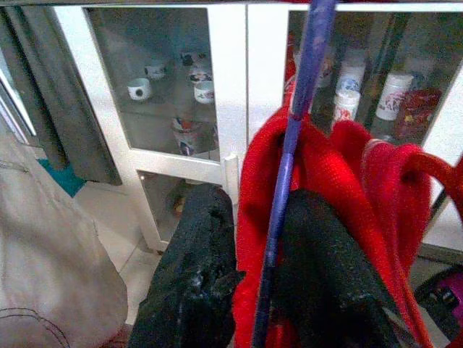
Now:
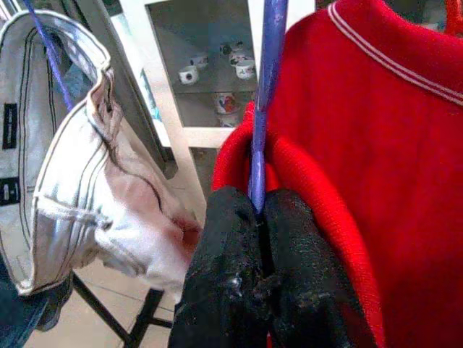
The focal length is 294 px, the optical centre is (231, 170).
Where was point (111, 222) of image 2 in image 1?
out of view
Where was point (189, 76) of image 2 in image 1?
[139, 92]
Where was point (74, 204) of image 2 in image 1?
out of view
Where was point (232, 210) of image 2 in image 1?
on the gripper
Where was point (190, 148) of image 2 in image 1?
[139, 171]
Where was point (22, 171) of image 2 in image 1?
out of view
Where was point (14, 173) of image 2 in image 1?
out of view
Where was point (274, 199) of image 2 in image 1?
on the gripper
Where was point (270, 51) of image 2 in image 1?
moved
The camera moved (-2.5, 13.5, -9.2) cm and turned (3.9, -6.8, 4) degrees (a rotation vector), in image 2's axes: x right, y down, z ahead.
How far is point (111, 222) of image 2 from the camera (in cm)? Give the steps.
Match in image 1: out of view, so can't triangulate
Depth by eye ≈ 20.7 cm
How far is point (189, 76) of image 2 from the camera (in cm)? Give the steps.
Match in image 1: (139, 92)
Lens distortion: small
Without the rotation = (139, 92) rotated by (-3.9, 6.8, -4) degrees = (173, 120)
Parallax in y = 120 − 76 = 44 px
Pixels from centre = 120 − 170 = -50 px
Depth = (focal length × move down − pixels from centre × move ahead) ÷ parallax = (294 × 13.5 − (-50) × (-9.2)) ÷ 44 = (3969 − 460) ÷ 44 = 3509 ÷ 44 = 79.8 cm
